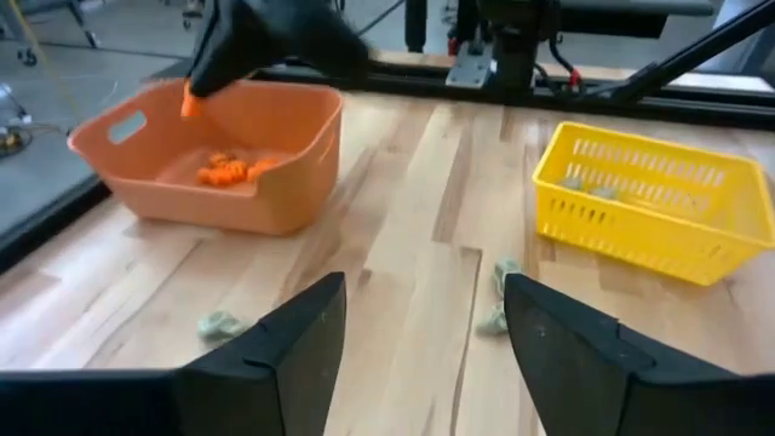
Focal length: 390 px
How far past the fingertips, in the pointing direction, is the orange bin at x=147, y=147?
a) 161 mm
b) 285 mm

b

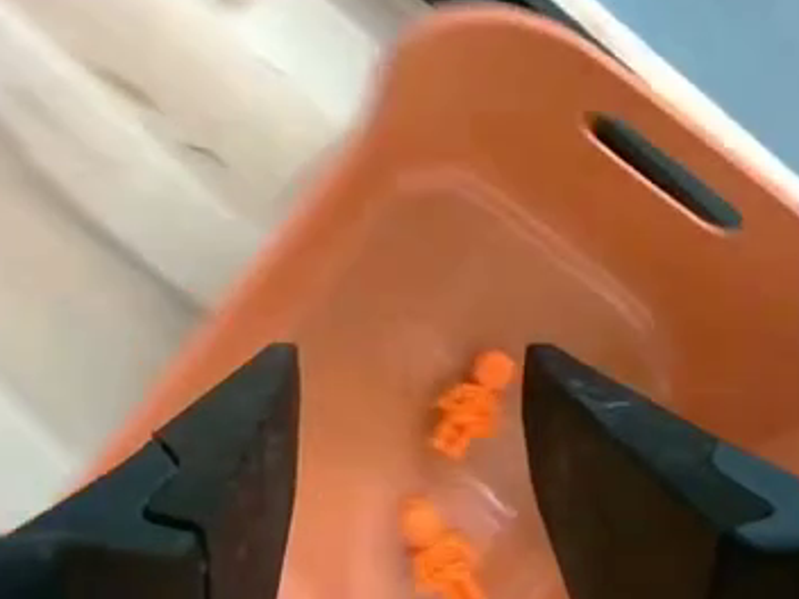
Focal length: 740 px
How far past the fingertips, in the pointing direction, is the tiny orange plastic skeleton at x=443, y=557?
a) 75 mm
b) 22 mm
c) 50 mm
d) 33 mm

a

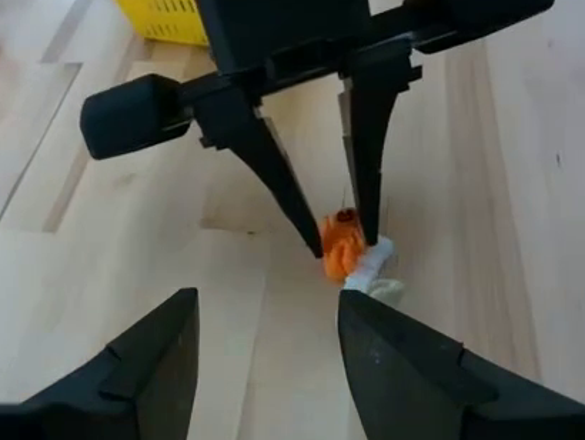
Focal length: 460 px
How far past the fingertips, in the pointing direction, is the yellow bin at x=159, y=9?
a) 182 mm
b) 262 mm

b

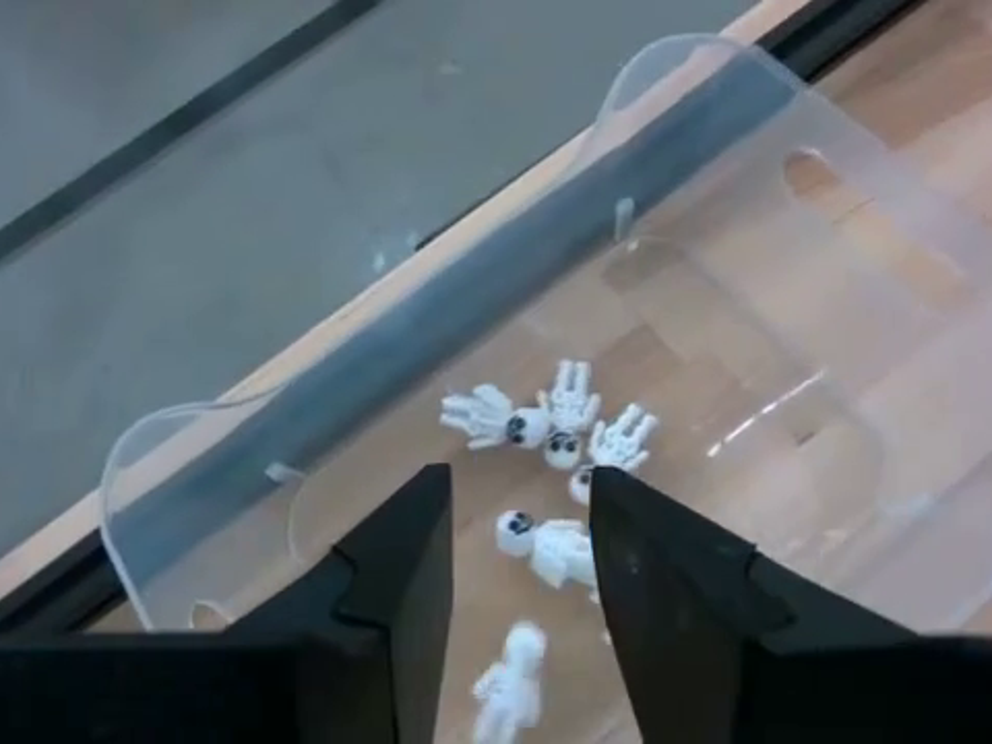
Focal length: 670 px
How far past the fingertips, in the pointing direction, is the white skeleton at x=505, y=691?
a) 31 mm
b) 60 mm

b

